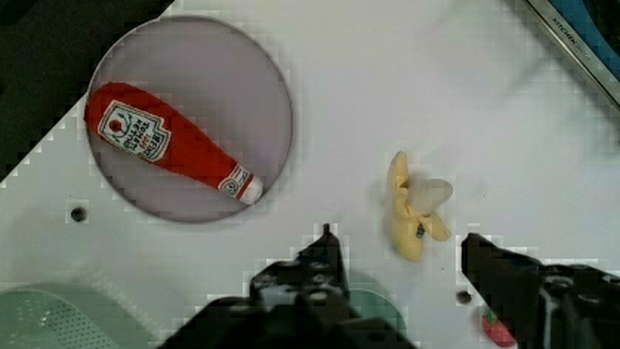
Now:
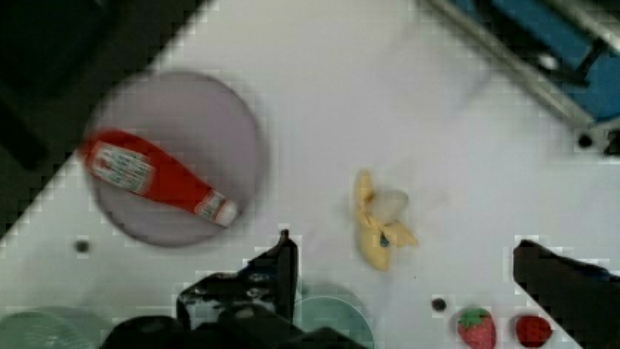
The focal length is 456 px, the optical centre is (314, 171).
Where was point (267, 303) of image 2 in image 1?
on the gripper
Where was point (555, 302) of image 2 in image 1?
on the gripper
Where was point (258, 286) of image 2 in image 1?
on the gripper
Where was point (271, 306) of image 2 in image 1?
on the gripper
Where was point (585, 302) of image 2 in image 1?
on the gripper
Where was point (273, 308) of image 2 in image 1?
on the gripper
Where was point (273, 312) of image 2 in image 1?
on the gripper
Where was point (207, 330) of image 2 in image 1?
on the gripper
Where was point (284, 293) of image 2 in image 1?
on the gripper
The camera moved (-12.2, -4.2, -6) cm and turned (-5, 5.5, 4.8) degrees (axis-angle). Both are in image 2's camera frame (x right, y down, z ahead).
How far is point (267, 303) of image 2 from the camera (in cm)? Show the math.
In image 1: it moves with the camera, so can't triangulate
Depth by eye ≈ 10.7 cm
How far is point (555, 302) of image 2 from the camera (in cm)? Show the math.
In image 1: it moves with the camera, so can't triangulate
Depth by eye ≈ 14.1 cm
